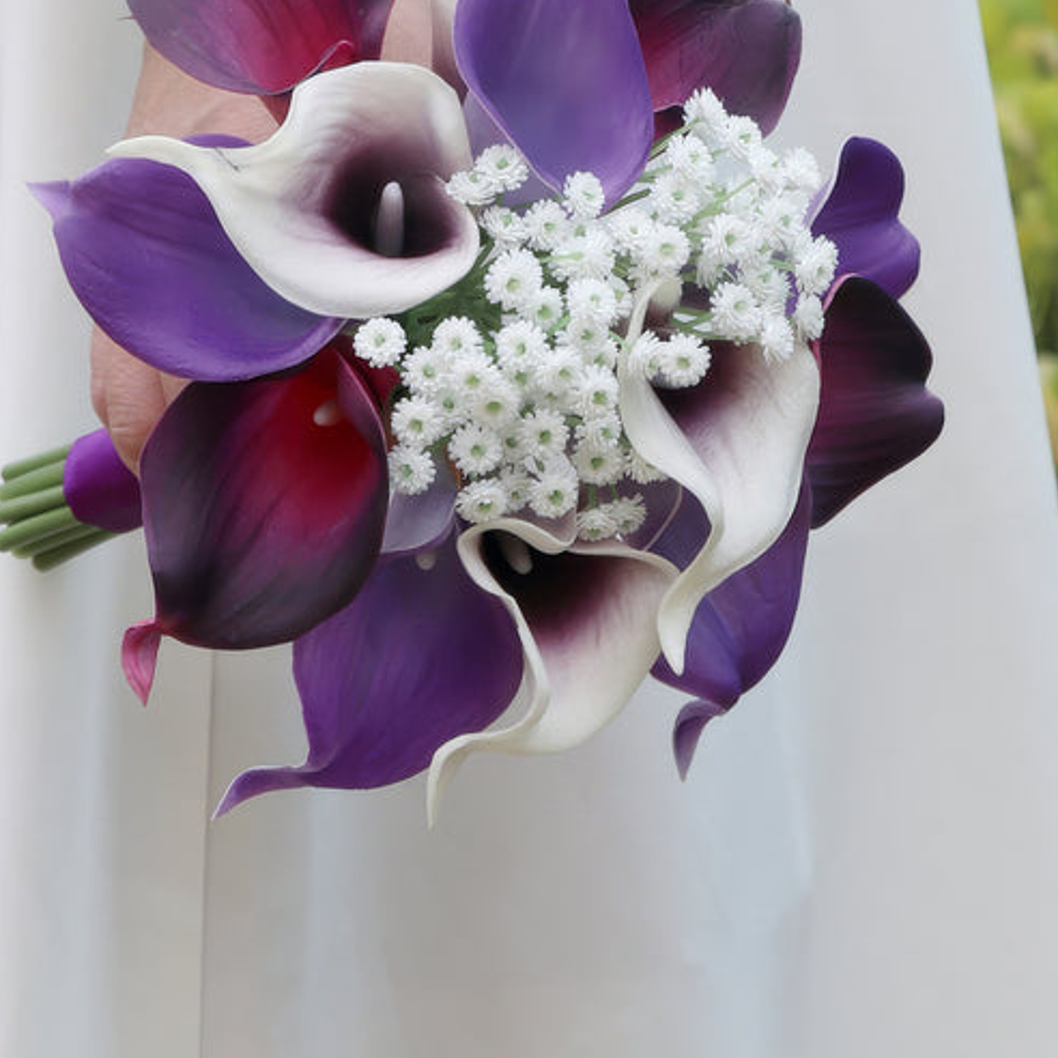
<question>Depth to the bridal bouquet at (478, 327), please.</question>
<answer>24.2 inches</answer>
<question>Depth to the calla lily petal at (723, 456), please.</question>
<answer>24.6 inches</answer>
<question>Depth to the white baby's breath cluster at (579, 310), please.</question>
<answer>23.3 inches</answer>
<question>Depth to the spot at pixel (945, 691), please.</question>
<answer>33.1 inches</answer>
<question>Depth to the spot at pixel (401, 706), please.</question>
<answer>25.6 inches</answer>
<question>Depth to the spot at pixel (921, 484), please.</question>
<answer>33.5 inches</answer>
